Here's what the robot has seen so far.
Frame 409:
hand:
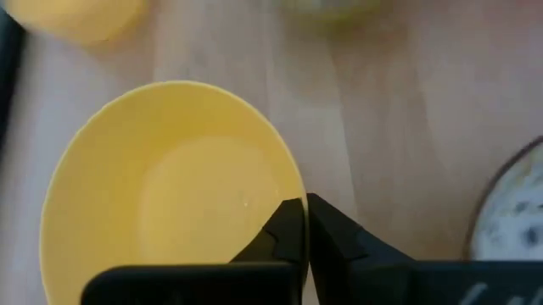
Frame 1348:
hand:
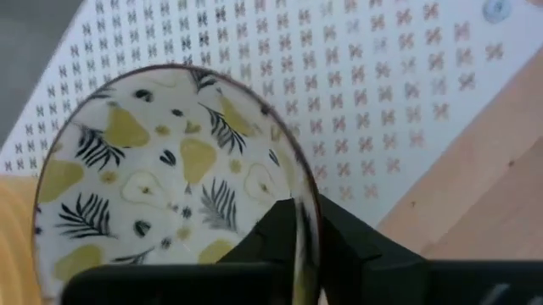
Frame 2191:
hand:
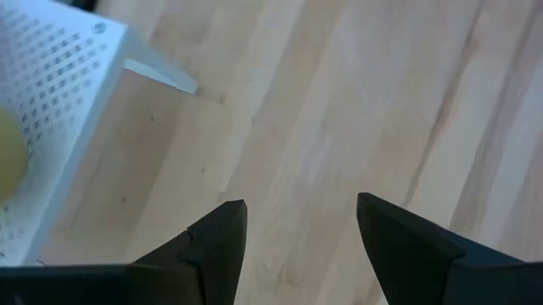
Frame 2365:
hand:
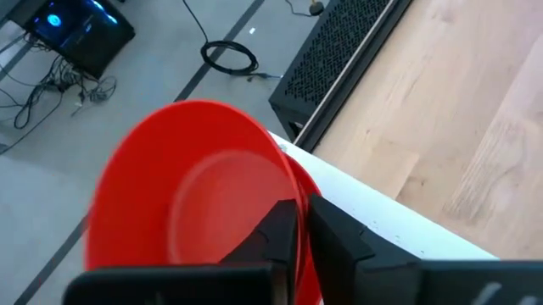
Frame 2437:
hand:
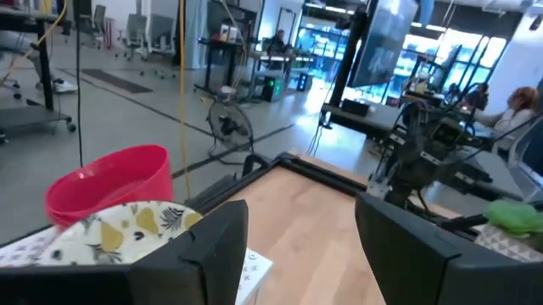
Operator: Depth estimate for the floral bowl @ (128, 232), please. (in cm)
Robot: 22.9 cm
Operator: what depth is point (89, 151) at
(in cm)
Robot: 236.3 cm
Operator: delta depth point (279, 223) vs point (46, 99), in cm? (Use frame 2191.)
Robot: 8.6 cm
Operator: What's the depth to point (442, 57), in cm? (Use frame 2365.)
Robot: 36.0 cm
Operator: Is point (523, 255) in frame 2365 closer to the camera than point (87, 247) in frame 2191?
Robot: Yes
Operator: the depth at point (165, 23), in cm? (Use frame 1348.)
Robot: 16.2 cm
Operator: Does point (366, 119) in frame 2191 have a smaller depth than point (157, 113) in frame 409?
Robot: No
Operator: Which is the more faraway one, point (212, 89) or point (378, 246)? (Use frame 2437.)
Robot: Point (212, 89)
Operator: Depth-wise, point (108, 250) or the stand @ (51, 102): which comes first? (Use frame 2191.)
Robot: The stand @ (51, 102)
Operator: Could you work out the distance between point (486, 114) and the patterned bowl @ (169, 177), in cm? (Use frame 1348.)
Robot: 26.3 cm
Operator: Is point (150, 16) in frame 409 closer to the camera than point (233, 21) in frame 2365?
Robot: Yes
